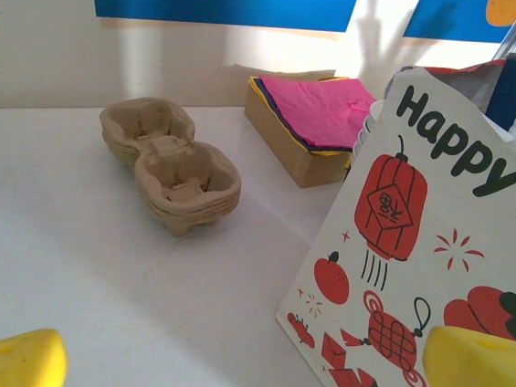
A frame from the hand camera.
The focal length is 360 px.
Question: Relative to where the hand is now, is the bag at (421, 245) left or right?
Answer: right

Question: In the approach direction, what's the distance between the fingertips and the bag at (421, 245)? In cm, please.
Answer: 9.6 centimetres

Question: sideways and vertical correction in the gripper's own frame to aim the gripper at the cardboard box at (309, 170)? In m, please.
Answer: 0.092 metres right, 0.087 metres down

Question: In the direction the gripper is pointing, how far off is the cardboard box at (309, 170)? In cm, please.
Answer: 39.8 centimetres

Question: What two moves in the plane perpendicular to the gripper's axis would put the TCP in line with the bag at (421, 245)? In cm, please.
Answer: 9.6 centimetres right, 2.6 centimetres down

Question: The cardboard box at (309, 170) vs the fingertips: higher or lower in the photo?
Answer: higher

